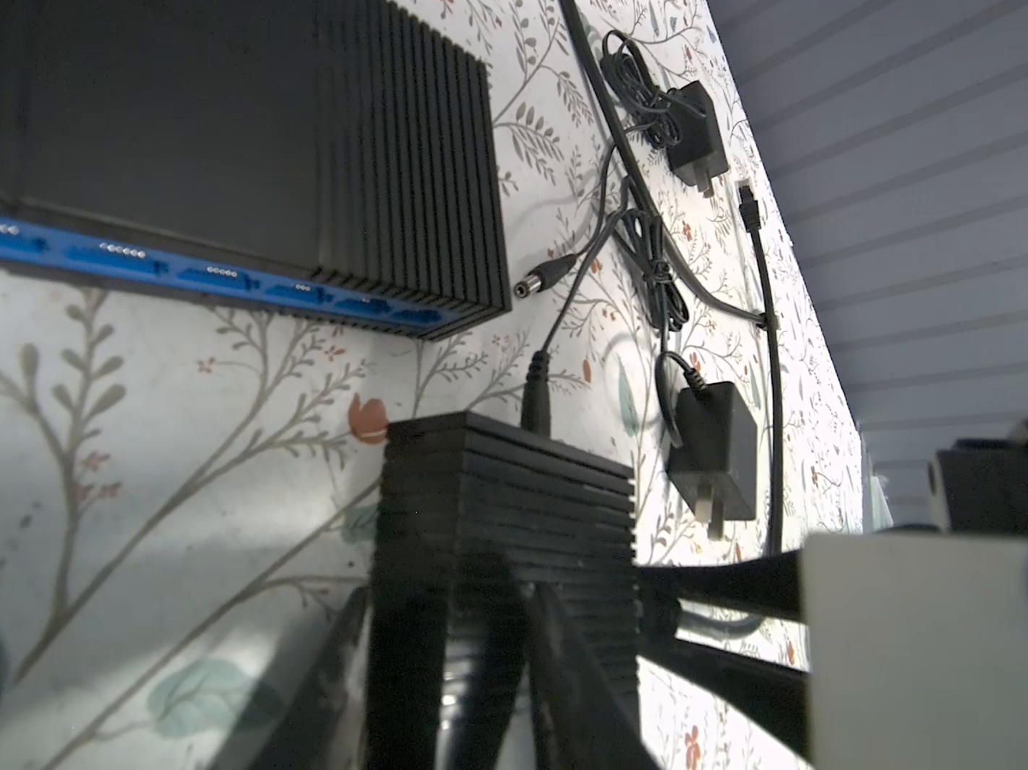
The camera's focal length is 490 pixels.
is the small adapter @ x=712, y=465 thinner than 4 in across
Yes
